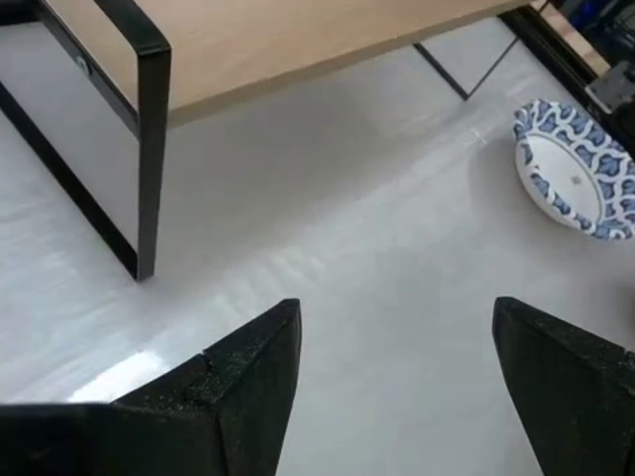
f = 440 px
Who is nearer to the camera, the point at (x=233, y=32) or the point at (x=362, y=299)? the point at (x=233, y=32)
If I'm looking through this camera, how far away is the point at (x=287, y=36) in meters? Round it. 0.22 metres
what depth is the point at (x=234, y=147) at
Answer in meters. Round it. 0.36 metres
Which is the far one, the point at (x=190, y=127) or the point at (x=554, y=351)? the point at (x=190, y=127)
distance camera the point at (x=454, y=229)
Answer in meters. Round it. 0.40 metres
